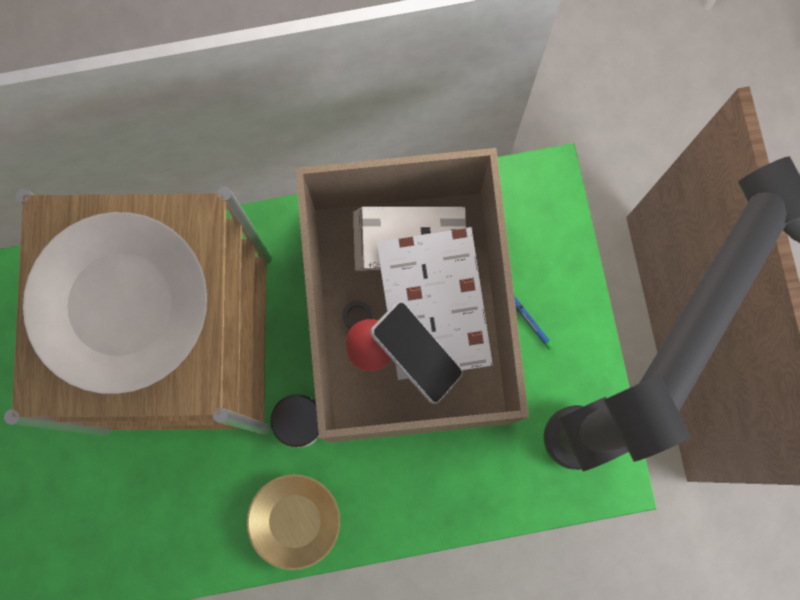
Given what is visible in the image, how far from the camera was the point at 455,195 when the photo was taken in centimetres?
176.8

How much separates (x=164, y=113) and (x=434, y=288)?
0.658m

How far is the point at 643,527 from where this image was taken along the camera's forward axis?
2.431 meters

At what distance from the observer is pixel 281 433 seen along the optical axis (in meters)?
1.676

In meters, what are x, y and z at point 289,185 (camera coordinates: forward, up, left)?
(2.484, 0.271, 0.262)

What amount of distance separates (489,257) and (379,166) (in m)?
0.274

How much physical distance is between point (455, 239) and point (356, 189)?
19.8cm

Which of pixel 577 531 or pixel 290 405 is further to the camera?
pixel 577 531

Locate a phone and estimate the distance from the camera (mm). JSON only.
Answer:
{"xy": [416, 352], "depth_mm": 1538}

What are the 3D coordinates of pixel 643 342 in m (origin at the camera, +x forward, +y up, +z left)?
(2.501, -0.101, -0.580)

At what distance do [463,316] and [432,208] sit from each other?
0.176m

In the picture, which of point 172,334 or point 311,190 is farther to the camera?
point 311,190

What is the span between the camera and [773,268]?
5.531 feet

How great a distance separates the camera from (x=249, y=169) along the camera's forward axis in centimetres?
230.7

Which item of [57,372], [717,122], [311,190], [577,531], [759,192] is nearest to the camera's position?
[57,372]

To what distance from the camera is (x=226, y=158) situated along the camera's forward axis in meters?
2.206

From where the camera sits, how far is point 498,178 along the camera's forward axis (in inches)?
61.10

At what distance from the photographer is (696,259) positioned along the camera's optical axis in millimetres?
2069
